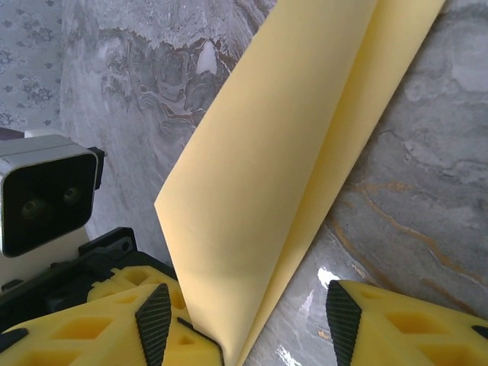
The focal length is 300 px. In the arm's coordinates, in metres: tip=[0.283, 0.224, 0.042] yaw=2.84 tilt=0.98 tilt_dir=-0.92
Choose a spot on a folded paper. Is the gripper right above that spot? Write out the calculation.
Folded paper: at (283, 175)
Where the gripper would land: (309, 278)
Error right in the image ≈ 0.010 m (measured parallel to the ground, though from here the point appears left of the landing spot)
Error up in the image ≈ 0.036 m
Image right, in the arm's axes = (cos(yaw), sin(yaw)) = (cos(2.84), sin(2.84)) = (-0.955, 0.297)
Image up, in the arm's axes = (-sin(yaw), cos(yaw)) = (-0.297, -0.955)
Move = error right × image right + error up × image up = 0.010 × (-0.955, 0.297) + 0.036 × (-0.297, -0.955) = (-0.020, -0.031) m
Target = tip + move = (0.283, 0.224) + (-0.020, -0.031) = (0.263, 0.193) m
Length of the move = √((-0.020)² + (-0.031)²) = 0.037 m
Lined up (within 0.02 m)? 0.037 ≥ 0.02, so no
